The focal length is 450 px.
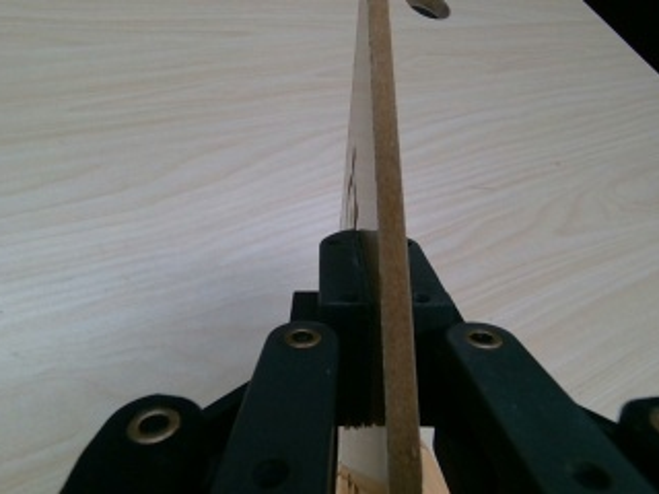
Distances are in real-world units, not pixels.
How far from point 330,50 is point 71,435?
0.33 meters

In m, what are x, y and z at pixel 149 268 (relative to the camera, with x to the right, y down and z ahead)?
(-0.096, 0.011, 0.235)

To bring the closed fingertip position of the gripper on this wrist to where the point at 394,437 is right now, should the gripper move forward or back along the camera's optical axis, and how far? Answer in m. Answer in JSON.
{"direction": "back", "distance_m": 0.049}

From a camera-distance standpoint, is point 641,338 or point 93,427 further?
point 641,338

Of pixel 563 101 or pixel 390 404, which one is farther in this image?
pixel 563 101

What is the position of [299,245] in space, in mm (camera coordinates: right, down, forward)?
(-18, -1, 267)

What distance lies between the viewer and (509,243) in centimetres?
31.5

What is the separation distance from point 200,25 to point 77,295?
23.9 centimetres

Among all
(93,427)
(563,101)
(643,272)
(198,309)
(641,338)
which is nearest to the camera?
(93,427)

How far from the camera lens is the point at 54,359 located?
0.20 m

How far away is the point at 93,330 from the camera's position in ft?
0.70

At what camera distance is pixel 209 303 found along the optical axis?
0.768 feet

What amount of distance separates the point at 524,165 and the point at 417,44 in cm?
15.5

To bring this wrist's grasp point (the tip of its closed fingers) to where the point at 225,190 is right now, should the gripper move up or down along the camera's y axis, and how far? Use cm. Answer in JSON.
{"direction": "up", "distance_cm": 4.1}

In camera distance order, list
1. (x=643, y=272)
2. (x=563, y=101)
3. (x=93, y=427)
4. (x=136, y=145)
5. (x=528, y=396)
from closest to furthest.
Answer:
(x=528, y=396) → (x=93, y=427) → (x=136, y=145) → (x=643, y=272) → (x=563, y=101)

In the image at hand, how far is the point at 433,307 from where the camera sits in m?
0.08

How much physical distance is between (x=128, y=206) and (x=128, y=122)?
0.07 metres

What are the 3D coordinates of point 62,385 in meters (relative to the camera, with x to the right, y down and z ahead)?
(-0.120, 0.062, 0.197)

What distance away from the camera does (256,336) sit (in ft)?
0.76

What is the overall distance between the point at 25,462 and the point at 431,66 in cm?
40.2

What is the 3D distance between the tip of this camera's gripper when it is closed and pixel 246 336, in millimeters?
135

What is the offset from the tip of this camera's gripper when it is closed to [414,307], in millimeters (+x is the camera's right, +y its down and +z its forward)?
(6, 5, -31)

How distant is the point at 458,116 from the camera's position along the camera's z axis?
1.235ft

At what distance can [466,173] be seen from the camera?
1.117ft

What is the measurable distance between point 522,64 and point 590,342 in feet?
0.98

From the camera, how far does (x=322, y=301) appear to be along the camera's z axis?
8.5cm

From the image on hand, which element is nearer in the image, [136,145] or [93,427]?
[93,427]
